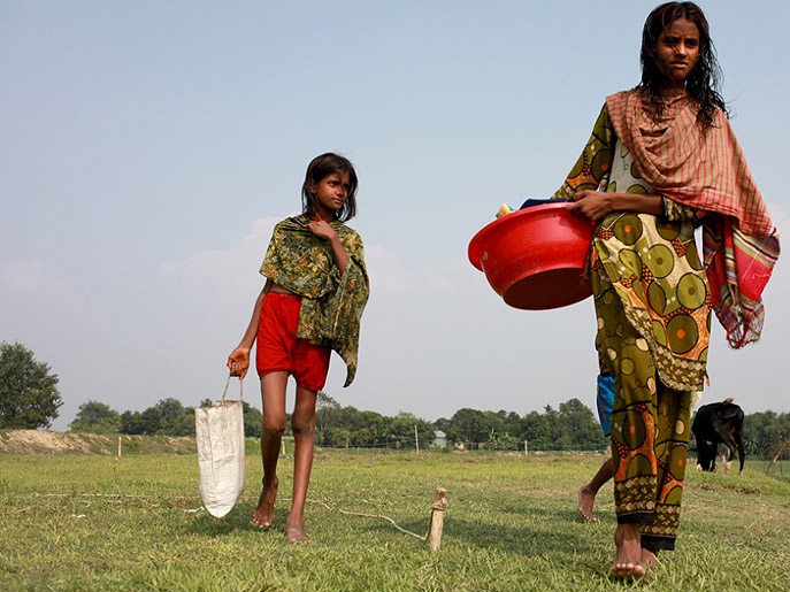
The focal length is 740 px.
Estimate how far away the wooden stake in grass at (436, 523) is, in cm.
332.0
